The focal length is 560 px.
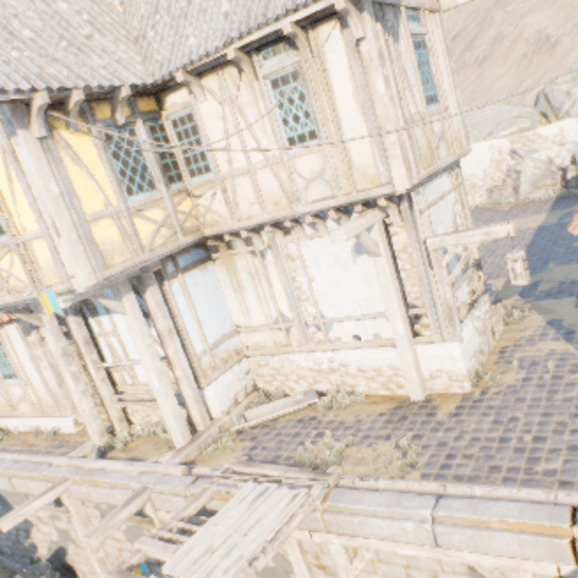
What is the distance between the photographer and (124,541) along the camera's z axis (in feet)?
39.0

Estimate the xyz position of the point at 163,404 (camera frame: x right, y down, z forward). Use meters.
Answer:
(-2.47, 2.31, 11.30)

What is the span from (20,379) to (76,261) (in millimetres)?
7673

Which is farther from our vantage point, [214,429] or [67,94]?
[214,429]

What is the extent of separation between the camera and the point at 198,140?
437 inches

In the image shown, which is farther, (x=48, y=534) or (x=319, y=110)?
(x=48, y=534)

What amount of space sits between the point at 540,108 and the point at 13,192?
25.6m

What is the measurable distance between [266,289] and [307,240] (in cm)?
163

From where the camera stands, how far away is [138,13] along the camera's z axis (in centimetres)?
1191

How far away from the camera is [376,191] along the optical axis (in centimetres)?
947

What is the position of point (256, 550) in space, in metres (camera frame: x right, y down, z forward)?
(-0.43, 3.57, 7.57)

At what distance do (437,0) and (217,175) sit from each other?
5931mm

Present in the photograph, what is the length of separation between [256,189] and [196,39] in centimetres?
273

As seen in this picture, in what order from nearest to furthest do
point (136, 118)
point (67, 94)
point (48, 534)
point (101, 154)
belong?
point (67, 94), point (101, 154), point (136, 118), point (48, 534)

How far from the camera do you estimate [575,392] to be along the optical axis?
363 inches

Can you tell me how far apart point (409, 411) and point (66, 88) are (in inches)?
313

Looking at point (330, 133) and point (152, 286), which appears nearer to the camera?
point (330, 133)

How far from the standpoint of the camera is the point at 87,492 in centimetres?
1167

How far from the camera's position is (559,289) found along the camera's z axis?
1387 centimetres

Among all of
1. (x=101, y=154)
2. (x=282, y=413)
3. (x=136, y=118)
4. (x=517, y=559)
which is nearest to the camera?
(x=517, y=559)

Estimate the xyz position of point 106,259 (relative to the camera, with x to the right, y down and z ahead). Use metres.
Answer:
(-3.08, -0.48, 9.86)

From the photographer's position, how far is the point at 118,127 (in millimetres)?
10453

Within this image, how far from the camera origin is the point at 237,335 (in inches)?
519
